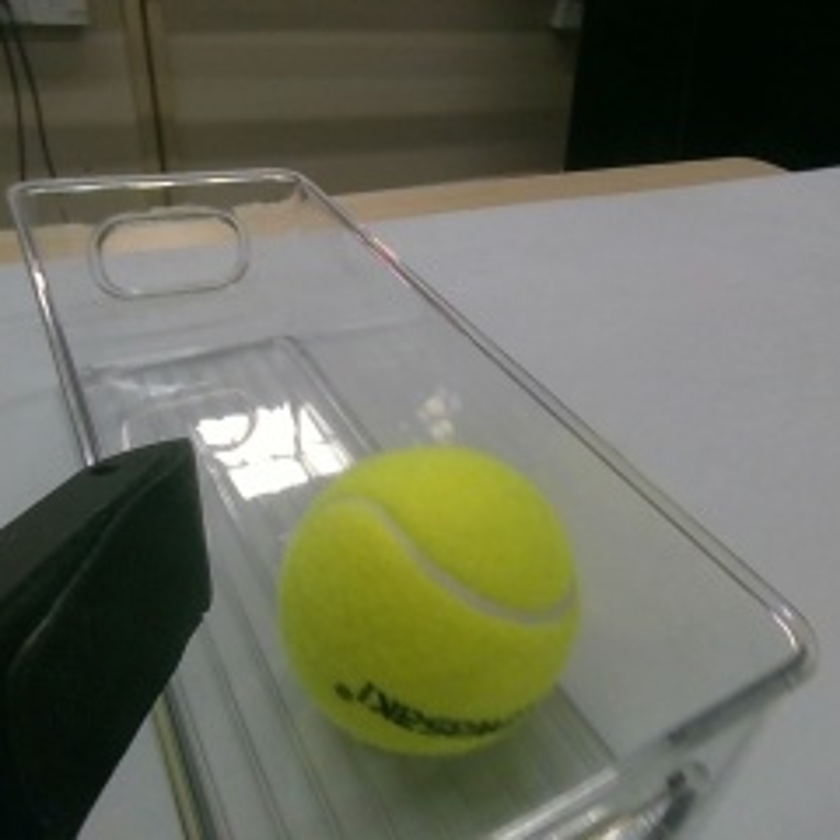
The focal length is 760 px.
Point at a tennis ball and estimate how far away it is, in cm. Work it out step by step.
Position in the image: (428, 614)
Opposite edges: (427, 449), (427, 754)
Size in the image = 754 - 449 = 305 px
True size ≈ 6.2 cm
Depth = focal length * true size / size in the image = 760 * 6.2 / 305 = 15.4 cm
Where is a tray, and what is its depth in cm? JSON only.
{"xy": [250, 330], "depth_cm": 33.0}
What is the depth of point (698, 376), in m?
0.345
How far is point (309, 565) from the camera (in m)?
0.152
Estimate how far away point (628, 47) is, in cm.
135.8
